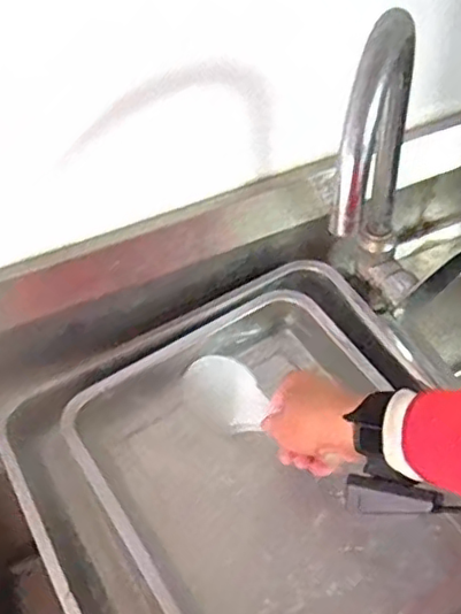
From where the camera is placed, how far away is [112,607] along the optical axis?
58.9 cm

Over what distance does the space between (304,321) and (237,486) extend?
0.204 meters

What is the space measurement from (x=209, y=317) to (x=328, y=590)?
0.309 meters

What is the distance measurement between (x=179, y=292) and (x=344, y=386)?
7.96 inches

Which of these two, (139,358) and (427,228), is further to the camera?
(427,228)

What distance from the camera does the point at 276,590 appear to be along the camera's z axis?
58.2 centimetres

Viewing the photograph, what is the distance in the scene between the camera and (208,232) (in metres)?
0.746

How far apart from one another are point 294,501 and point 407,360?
0.188 m

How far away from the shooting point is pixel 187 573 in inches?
23.57

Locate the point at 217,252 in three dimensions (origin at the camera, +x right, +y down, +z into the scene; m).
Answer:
(-0.013, -0.056, 0.750)

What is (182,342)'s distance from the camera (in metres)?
0.732

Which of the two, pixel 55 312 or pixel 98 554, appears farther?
pixel 55 312

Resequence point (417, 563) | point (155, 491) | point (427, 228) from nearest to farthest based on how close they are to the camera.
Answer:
point (417, 563) → point (155, 491) → point (427, 228)

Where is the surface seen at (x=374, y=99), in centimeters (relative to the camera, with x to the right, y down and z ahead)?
(9.6, -13.6, 47.8)

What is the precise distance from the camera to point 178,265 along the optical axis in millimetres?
743

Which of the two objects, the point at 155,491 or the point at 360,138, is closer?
the point at 360,138

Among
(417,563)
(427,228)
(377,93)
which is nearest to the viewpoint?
(377,93)

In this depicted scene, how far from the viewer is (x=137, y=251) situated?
725 mm

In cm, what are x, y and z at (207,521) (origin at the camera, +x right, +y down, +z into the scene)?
(-2.2, 19.9, 63.0)

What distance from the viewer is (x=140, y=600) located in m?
0.598

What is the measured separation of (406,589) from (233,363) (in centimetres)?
27.2

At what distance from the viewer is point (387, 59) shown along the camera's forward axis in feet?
1.595

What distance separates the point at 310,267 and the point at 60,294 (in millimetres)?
263
